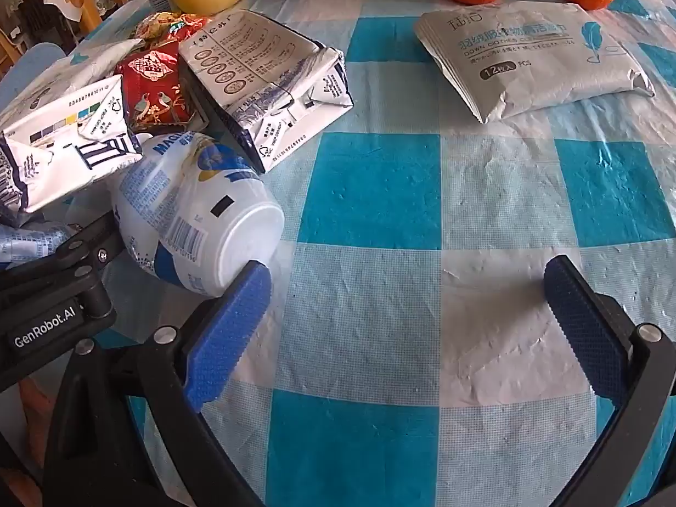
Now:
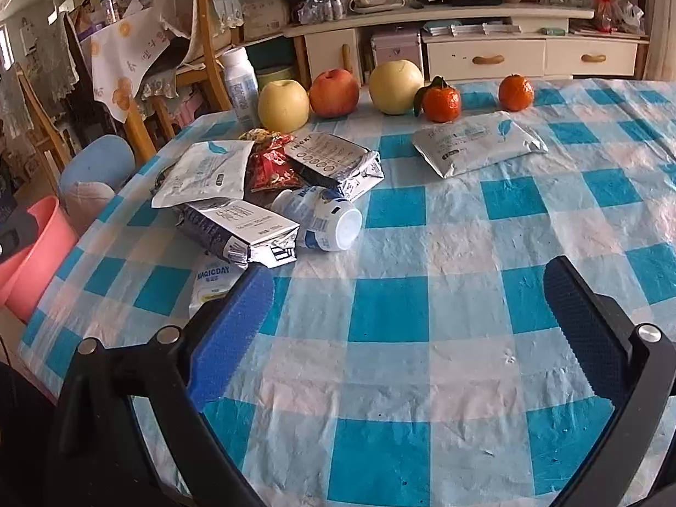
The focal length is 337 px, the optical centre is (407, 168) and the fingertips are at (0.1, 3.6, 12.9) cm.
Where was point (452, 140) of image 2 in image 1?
[500, 41]
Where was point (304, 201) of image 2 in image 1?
[164, 164]
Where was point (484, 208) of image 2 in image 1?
[569, 214]
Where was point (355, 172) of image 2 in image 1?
[285, 98]
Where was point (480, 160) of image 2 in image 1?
[558, 92]
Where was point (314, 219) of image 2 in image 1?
[174, 219]
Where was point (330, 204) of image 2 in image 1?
[213, 185]
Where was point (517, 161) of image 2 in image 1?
[611, 103]
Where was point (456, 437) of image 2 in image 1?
out of view
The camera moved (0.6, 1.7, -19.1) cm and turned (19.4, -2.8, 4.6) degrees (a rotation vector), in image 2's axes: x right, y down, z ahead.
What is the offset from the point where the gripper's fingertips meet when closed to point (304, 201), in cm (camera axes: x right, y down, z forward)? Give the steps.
In image 1: (164, 164)
Lens distortion: too large to triangulate
Estimated depth ≈ 29.4 cm
Right of the camera ≈ -9.3 cm
Down from the camera ≈ 3.0 cm
From the fingertips = (right, down, depth) - fingertips = (-9.3, 3.0, 29.4) - (0.1, 3.6, 12.9) = (-9.4, -0.6, 16.5) cm
Would closing now pinch that exact spot? no
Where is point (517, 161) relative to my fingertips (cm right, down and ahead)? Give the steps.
In image 1: (611, 103)
Lens distortion: too large to triangulate
Estimated depth ≈ 35.9 cm
Right of the camera ≈ 12.1 cm
Down from the camera ≈ -0.8 cm
From the fingertips = (right, down, depth) - fingertips = (12.1, -0.8, 35.9) - (0.1, 3.6, 12.9) = (12.0, -4.4, 23.0) cm
Would closing now pinch that exact spot? no
